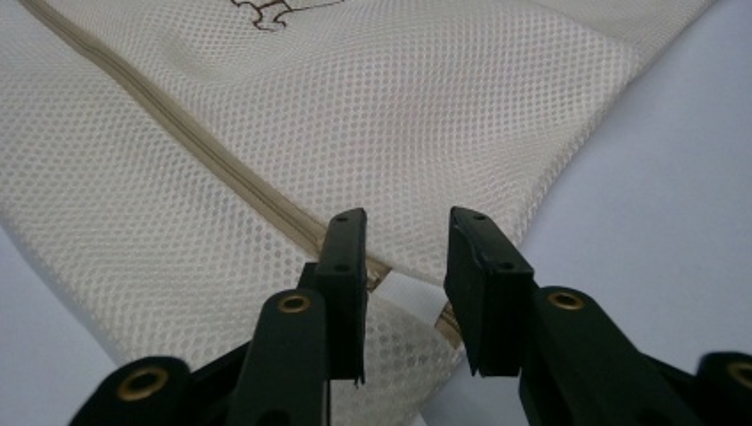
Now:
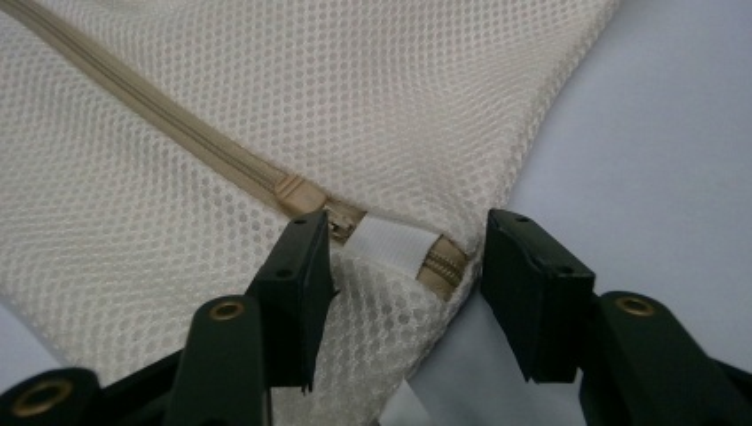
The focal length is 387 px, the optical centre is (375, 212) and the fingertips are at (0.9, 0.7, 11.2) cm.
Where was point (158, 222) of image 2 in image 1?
[213, 258]
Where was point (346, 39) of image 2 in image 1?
[383, 119]
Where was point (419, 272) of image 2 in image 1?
[436, 322]
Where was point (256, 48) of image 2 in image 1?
[308, 120]
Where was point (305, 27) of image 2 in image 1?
[351, 107]
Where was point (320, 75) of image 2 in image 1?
[360, 147]
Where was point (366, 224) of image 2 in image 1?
[392, 277]
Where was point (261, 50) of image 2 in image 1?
[313, 122]
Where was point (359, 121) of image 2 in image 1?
[389, 189]
